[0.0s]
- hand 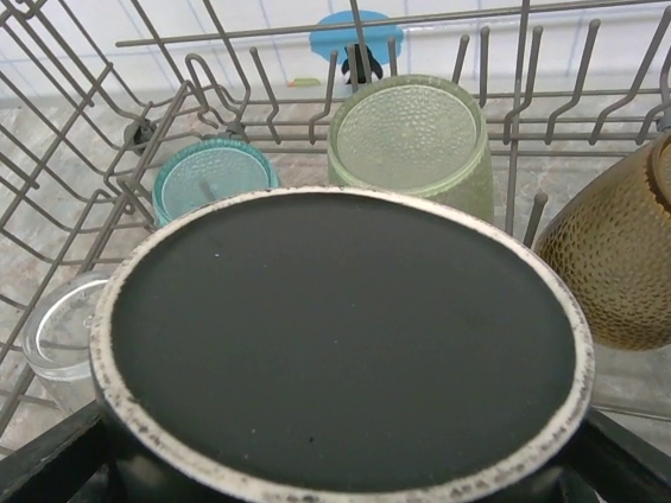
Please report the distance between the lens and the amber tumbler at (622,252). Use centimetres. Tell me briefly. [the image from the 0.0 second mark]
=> 16.4 centimeters, roughly.
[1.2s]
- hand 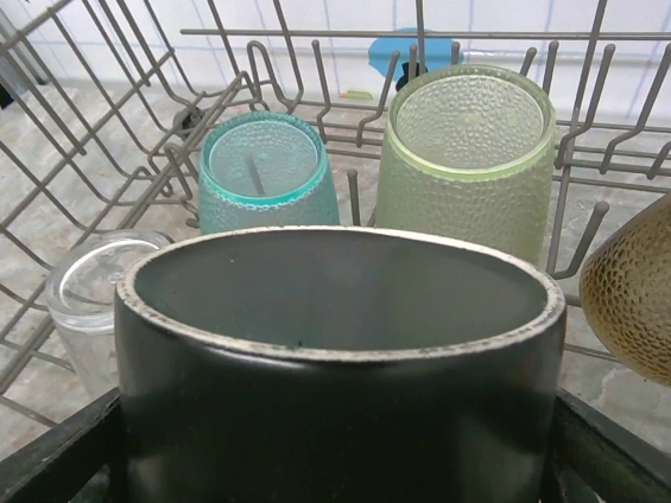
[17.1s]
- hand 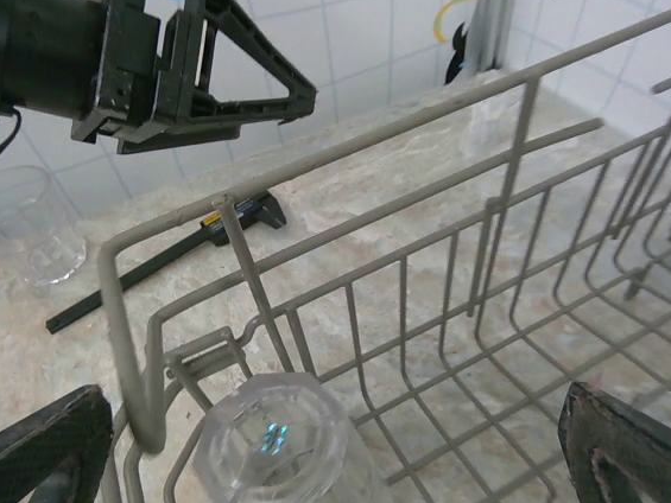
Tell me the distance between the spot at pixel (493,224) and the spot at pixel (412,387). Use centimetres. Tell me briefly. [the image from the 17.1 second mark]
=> About 17.1 centimeters.
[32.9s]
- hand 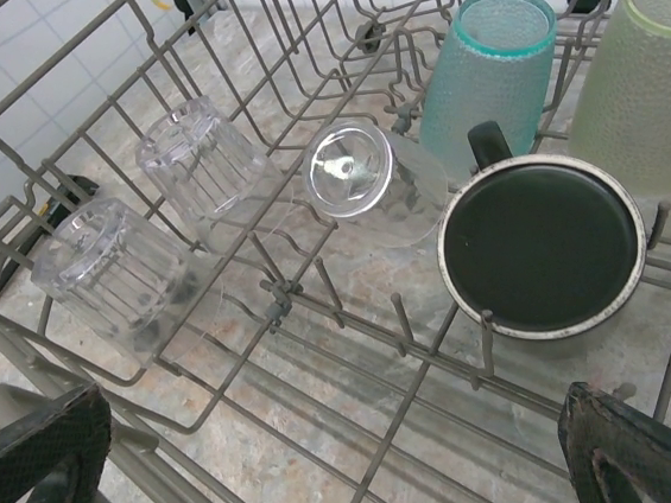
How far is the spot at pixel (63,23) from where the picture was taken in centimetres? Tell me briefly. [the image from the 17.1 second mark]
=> 18.9 centimeters.
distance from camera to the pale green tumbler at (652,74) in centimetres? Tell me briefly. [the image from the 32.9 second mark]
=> Approximately 21.1 centimeters.
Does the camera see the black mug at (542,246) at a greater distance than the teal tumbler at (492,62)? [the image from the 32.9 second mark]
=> no
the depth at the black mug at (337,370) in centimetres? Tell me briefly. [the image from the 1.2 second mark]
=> It's roughly 5.3 centimeters from the lens.
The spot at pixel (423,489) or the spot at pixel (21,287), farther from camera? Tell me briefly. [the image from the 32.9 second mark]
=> Looks like the spot at pixel (21,287).
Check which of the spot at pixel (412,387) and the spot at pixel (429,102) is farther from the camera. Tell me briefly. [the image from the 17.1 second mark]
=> The spot at pixel (429,102), I'd say.
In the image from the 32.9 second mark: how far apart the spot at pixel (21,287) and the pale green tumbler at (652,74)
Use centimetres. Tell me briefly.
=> Around 54.8 centimeters.
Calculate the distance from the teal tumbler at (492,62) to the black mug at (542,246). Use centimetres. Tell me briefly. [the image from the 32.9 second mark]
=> They're about 10.8 centimeters apart.
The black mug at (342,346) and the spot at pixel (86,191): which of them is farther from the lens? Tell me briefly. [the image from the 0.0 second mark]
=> The spot at pixel (86,191) is the farther one.
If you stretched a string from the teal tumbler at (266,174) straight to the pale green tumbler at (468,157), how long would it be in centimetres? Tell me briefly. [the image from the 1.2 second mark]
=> About 8.1 centimeters apart.
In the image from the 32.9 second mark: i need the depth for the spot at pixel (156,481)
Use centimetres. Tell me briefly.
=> That's 13.6 centimeters.
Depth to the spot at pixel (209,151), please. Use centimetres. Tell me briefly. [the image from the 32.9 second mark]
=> About 29.6 centimeters.
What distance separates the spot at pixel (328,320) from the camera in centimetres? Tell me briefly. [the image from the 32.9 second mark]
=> Somewhere near 33.9 centimeters.
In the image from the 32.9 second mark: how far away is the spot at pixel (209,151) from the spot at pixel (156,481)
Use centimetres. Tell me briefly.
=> I'd say 21.0 centimeters.
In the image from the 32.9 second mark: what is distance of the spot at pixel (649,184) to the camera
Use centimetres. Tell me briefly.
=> Somewhere near 26.8 centimeters.
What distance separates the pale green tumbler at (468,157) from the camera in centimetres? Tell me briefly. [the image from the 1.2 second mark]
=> Roughly 15.4 centimeters from the viewpoint.
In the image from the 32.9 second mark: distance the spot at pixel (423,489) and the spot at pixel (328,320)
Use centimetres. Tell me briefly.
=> Looks like 12.6 centimeters.
